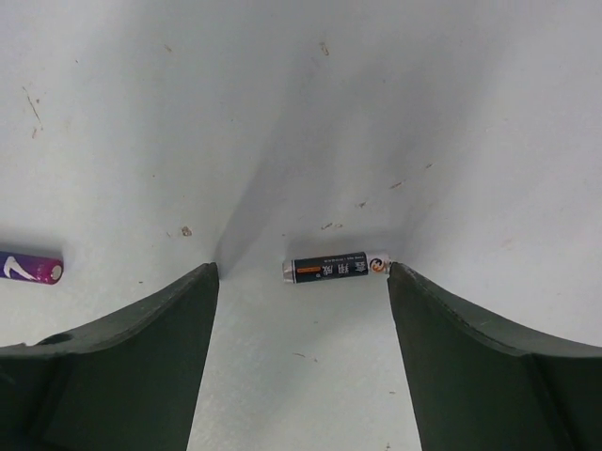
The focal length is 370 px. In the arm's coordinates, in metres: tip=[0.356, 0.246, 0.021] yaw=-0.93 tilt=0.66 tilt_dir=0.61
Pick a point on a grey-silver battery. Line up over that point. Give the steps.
Grey-silver battery: at (358, 263)
Where the gripper would land: (302, 269)
Error right in the picture ~ 0.022 m
Error up in the picture ~ 0.002 m
Picture right, in the arm's axes = (cos(yaw), sin(yaw)) = (cos(-0.93), sin(-0.93)) = (0.598, -0.802)
Picture up, in the arm's axes = (-sin(yaw), cos(yaw)) = (0.802, 0.598)
Move = error right * picture right + error up * picture up = 0.022 * (0.598, -0.802) + 0.002 * (0.802, 0.598) = (0.015, -0.016) m
Goal = tip + move = (0.356, 0.246) + (0.015, -0.016) = (0.371, 0.230) m
Distance to move = sqrt(0.015**2 + (-0.016)**2) = 0.022 m
Lined up already (within 0.02 m)? 0.022 >= 0.02, so no
